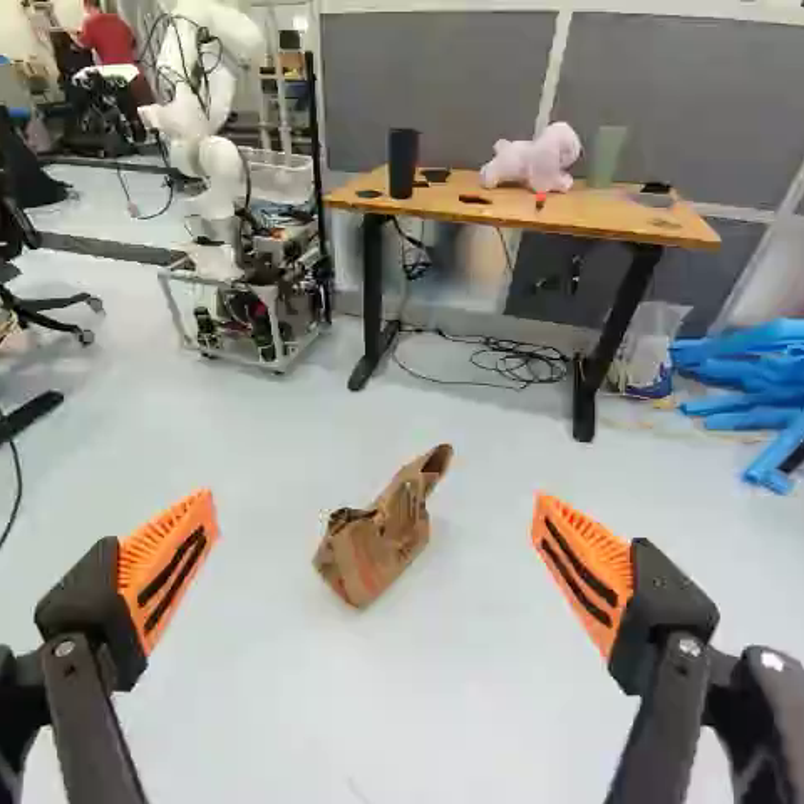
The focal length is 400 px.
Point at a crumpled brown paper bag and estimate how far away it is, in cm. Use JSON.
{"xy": [382, 540], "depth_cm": 89.3}
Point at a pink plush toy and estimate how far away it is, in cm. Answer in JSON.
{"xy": [533, 159], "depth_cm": 120.0}
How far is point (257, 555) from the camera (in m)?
1.091
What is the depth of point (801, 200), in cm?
121.7
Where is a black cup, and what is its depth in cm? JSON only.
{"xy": [402, 163], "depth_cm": 106.6}
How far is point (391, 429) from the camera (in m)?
1.444
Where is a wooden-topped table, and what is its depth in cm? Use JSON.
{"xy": [493, 203], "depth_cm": 114.6}
